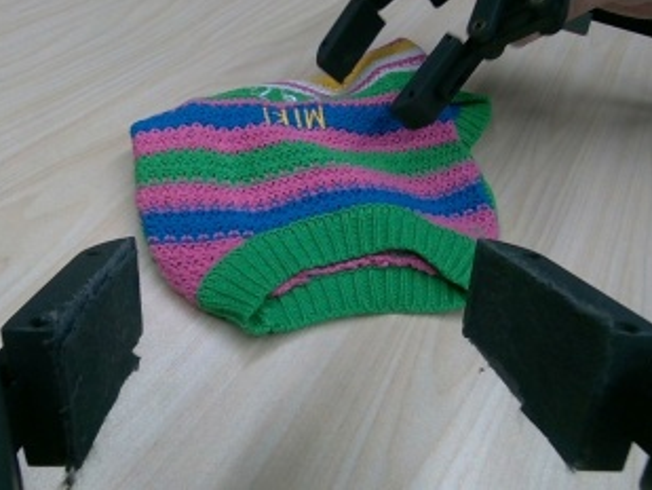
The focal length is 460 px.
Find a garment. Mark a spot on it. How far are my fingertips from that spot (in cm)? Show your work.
Where the fingertips would meet: at (302, 267), depth ≈ 11.4 cm
Garment: at (317, 212), depth ≈ 19.5 cm
Ahead = object depth - fingertip depth = 19.5 - 11.4 = 8.1 cm
Right of the fingertips ≈ 1.3 cm
Down from the fingertips ≈ -1.8 cm
Distance = √(ahead² + right² + down²) = √(8.1² + 1.3² + (-1.8)²) = 8.4 cm
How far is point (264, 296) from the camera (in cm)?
17.5
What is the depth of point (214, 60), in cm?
30.3
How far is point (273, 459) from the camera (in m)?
0.146
